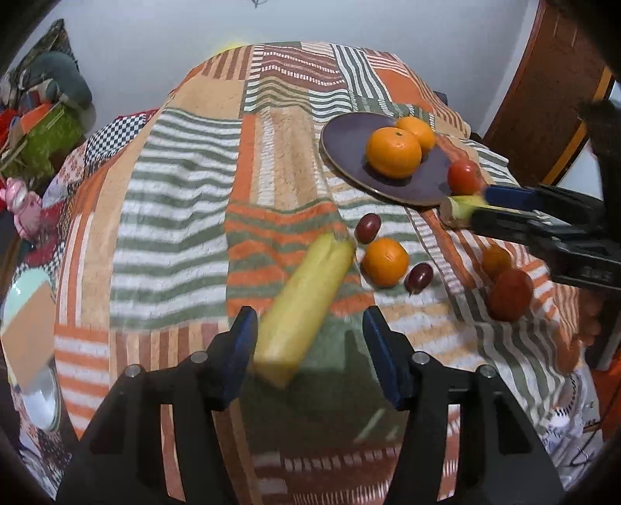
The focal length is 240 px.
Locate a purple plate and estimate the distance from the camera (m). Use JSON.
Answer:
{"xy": [349, 136], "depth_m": 0.289}

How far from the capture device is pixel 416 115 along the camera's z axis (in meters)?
0.403

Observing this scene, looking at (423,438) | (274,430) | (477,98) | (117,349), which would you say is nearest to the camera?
(423,438)

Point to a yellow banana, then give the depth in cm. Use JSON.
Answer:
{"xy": [303, 303], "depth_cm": 13.4}

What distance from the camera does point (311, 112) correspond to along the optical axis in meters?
0.328

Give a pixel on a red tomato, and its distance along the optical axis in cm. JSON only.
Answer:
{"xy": [464, 177], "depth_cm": 22.1}

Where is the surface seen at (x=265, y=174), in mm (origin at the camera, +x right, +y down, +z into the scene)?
(-51, -85, 255)

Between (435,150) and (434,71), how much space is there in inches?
59.03

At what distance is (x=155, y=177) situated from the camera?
19.9 cm

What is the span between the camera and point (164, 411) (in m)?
0.115

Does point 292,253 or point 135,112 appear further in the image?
point 135,112

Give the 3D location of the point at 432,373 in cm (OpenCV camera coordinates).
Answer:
(3.9, 3.9, 6.3)

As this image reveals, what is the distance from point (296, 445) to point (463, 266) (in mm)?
209

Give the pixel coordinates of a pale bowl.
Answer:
[27,287]

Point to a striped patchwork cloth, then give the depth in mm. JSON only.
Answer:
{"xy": [174, 194], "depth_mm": 209}

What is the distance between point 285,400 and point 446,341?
0.408 ft

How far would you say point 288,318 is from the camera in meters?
0.128

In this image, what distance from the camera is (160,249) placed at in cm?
18.8

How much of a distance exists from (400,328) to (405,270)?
44mm

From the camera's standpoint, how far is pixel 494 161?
13.55 inches

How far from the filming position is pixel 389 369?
0.071 metres

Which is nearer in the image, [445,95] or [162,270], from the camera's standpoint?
[162,270]
